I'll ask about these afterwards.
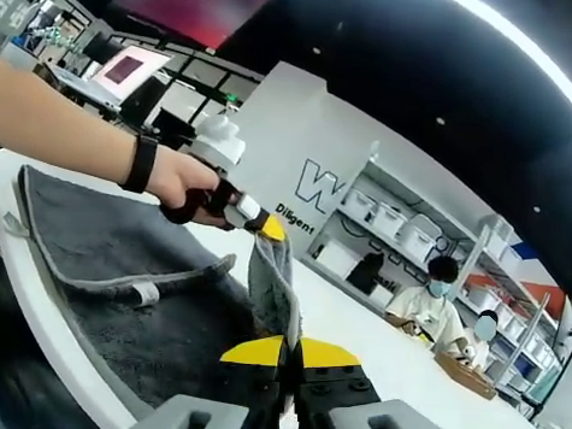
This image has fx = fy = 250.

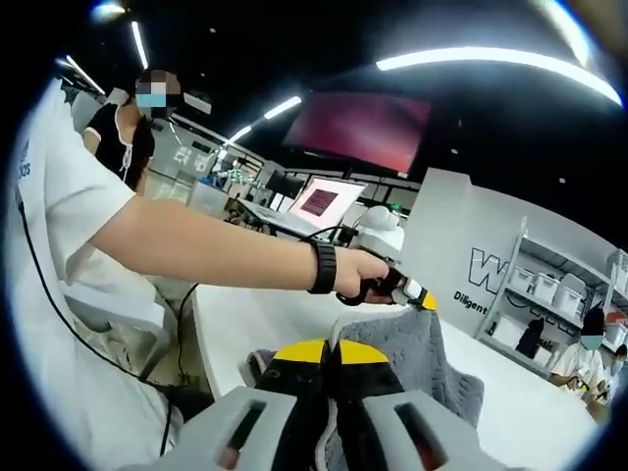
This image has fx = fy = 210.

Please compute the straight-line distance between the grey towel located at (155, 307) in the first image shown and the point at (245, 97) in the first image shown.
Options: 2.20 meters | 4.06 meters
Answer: 4.06 meters
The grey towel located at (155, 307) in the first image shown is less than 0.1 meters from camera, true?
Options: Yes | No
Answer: No
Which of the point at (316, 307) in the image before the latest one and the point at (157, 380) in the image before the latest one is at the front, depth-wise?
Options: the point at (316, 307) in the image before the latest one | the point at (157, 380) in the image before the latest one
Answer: the point at (157, 380) in the image before the latest one
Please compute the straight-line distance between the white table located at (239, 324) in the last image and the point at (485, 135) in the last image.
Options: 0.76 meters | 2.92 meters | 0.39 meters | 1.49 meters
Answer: 2.92 meters
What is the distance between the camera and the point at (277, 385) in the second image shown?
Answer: 0.07 meters
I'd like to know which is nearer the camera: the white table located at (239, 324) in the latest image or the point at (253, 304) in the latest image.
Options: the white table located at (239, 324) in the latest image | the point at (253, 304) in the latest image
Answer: the white table located at (239, 324) in the latest image
